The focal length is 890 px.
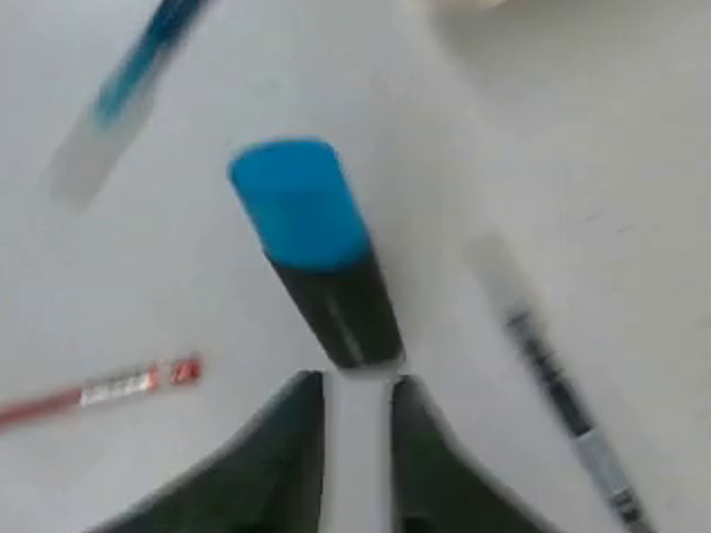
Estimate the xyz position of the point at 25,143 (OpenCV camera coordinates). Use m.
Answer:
(-0.101, -0.038, 0.277)

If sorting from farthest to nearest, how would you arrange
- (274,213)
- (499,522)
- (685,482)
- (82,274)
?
(685,482) → (82,274) → (274,213) → (499,522)

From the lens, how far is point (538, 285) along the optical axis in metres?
0.31

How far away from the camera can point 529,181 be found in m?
0.30

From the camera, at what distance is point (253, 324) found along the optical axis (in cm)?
30.1

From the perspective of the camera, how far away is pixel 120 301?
293mm

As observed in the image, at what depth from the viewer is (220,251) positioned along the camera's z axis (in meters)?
0.29

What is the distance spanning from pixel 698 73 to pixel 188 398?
0.678 feet

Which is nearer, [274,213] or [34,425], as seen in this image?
[274,213]

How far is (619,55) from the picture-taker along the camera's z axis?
29.4cm

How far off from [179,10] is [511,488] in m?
0.20

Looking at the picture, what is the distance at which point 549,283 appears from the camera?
1.019 feet

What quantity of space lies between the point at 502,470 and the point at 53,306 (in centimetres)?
16.9

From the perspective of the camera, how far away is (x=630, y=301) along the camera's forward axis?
31.6cm

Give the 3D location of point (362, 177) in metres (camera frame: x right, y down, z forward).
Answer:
(0.002, -0.029, 0.293)

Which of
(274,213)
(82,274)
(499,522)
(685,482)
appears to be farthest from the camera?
(685,482)

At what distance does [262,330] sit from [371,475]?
6.8 centimetres

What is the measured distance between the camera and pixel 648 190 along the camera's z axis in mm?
307

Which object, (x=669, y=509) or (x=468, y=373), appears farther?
(x=669, y=509)

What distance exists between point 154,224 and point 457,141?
0.336 ft

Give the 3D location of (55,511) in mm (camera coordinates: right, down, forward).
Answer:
(-104, 85, 308)

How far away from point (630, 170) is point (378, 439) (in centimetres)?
13.0
